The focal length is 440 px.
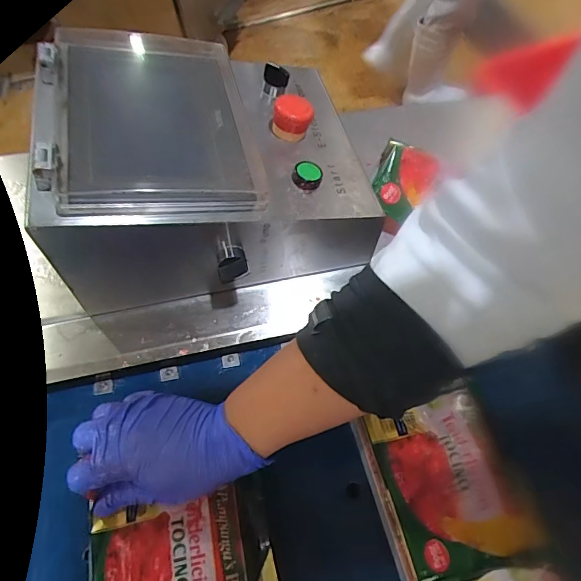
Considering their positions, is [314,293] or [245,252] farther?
[314,293]

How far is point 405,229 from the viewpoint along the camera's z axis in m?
0.32

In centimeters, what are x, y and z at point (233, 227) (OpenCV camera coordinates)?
(-4.9, -5.4, 37.4)

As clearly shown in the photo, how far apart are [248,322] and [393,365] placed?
0.611 ft

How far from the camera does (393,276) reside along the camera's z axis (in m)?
0.30

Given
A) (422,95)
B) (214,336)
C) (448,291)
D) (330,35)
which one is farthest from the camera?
(330,35)

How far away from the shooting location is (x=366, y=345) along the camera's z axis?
28.9 centimetres

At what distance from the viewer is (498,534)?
1.206 feet

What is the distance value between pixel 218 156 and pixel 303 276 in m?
0.16

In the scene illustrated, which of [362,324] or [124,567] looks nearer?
[362,324]

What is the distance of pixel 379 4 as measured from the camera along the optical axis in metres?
2.14

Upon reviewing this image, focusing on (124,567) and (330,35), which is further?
(330,35)

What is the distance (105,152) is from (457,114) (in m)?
0.48

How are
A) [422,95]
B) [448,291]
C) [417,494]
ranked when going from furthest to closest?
[422,95] → [417,494] → [448,291]

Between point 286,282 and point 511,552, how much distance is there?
1.013 feet

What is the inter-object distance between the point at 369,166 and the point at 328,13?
1952 millimetres

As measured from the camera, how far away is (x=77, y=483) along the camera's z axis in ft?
1.06

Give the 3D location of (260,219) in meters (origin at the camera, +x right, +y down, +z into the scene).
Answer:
(-0.026, -0.061, 0.377)

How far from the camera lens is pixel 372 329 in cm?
29.0

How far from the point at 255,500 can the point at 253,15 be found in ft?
7.28

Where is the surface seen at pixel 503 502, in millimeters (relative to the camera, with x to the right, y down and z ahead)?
(182, 181, 376)

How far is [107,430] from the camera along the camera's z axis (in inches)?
13.22

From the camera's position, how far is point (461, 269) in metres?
0.28
